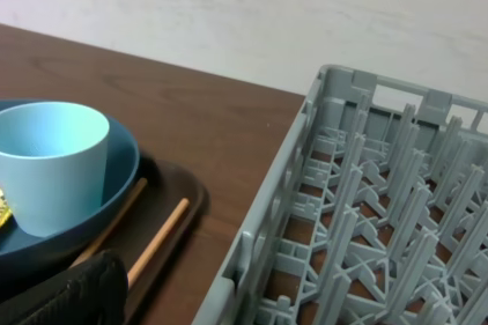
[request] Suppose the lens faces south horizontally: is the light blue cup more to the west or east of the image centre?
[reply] East
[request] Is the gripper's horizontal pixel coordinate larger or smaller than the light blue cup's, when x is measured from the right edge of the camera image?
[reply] Smaller
